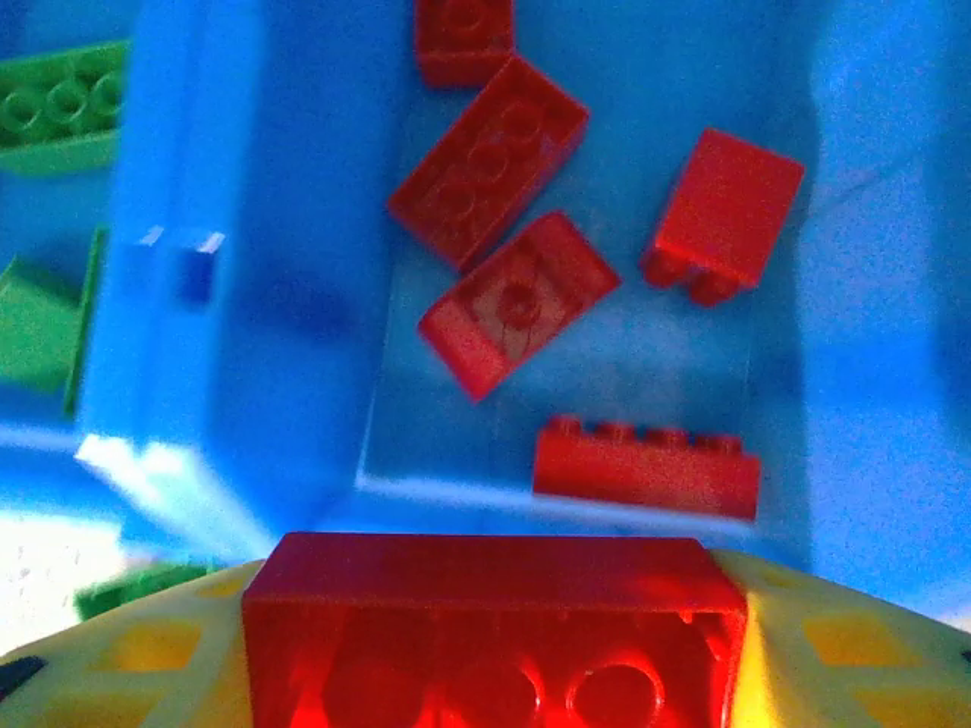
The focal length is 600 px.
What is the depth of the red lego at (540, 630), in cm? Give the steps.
Physical size ≈ 5.9 cm
Edge pixels: (245, 630), (744, 630)
Size in the image = 744 - 245 = 499 px
Depth = focal length · physical size / size in the image = 600 · 5.9 / 499 = 7.1 cm
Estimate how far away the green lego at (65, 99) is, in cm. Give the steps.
Physical size ≈ 3.8 cm
Edge pixels: (65, 52), (65, 172)
Size in the image = 172 - 52 = 120 px
Depth = focal length · physical size / size in the image = 600 · 3.8 / 120 = 19.0 cm
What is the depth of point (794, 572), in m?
0.083
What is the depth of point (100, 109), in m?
0.193
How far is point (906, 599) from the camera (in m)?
0.121
